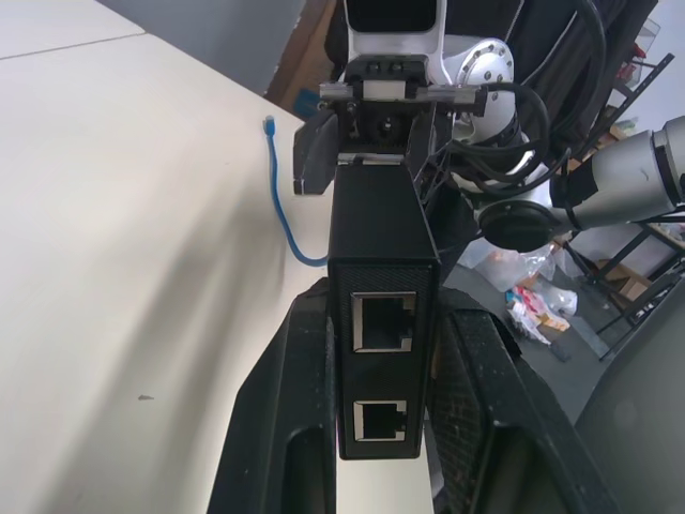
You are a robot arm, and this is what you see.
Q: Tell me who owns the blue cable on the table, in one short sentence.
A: I can't tell from the photo who owns it.
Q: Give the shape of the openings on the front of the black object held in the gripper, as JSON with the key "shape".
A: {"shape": "rectangular"}
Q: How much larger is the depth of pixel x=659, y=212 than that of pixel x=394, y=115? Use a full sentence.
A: The additional distance from the camera to pixel x=659, y=212, beyond pixel x=394, y=115, is 12.2 cm.
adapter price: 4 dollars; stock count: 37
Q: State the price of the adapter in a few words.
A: 4 dollars
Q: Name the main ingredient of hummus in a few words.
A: Chickpeas
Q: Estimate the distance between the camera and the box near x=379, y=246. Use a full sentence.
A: The camera is separated from the box near x=379, y=246 by 7.6 cm.
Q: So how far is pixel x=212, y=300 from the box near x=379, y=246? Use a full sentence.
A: Going straight from pixel x=212, y=300 to the box near x=379, y=246 covers 19.9 cm.
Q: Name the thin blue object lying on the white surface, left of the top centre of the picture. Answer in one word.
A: Cable
